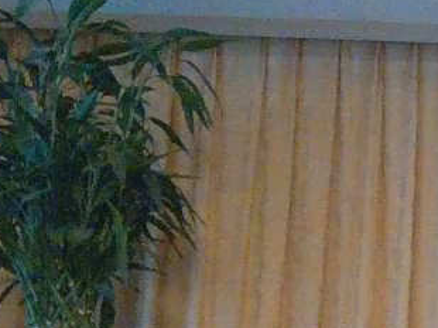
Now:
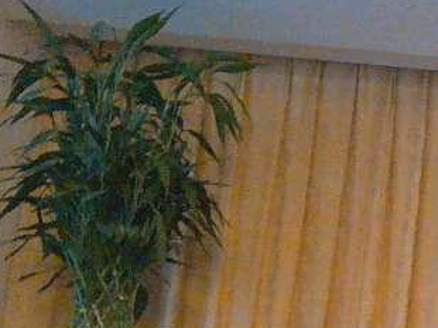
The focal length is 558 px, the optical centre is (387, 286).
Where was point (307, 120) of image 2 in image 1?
[287, 105]
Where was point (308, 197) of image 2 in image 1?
[293, 189]
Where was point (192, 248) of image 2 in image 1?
[166, 252]
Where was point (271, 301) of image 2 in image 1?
[258, 307]
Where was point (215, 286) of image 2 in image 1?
[195, 293]
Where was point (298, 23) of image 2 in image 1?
out of view
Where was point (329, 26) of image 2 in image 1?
out of view
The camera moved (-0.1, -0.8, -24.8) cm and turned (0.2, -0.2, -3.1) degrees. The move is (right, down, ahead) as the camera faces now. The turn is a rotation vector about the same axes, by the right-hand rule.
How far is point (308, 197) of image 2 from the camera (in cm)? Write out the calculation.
In image 1: (293, 189)
Lens distortion: small
Corrected for the turn = (293, 189) rotated by (-0.2, 0.2, 3.1) degrees = (300, 186)
Shift in y = 186 - 197 = -11 px
Pixels from centre = 186 - 286 = -100 px
Depth = (focal length * move down - pixels from centre * move ahead) / shift = (558 * (-0.8) - (-100) * (-24.8)) / (-11) = (-446.4 - 2480) / (-11) = -2926.4 / (-11) = 266.0 cm
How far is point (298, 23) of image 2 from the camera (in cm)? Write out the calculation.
In image 1: out of view, so can't triangulate
Depth by eye: about 226.3 cm
